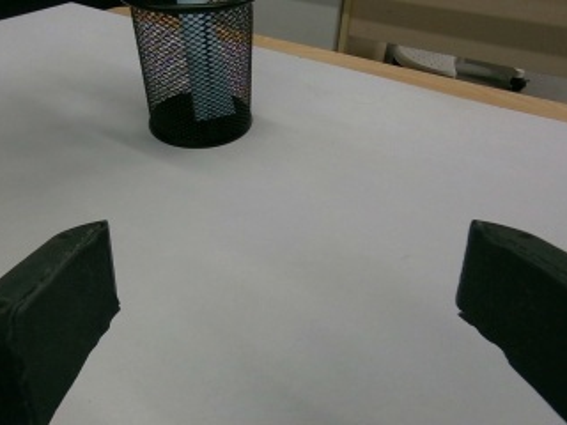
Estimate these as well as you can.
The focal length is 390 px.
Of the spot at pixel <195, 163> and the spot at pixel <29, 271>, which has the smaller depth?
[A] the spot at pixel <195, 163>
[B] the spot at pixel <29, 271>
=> B
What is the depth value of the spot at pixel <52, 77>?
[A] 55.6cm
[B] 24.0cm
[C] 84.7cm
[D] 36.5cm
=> D
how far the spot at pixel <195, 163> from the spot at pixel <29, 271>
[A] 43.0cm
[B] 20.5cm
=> B
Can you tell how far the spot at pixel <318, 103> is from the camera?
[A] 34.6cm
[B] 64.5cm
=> A
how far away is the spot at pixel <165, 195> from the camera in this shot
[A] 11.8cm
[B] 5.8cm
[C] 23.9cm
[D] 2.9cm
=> C
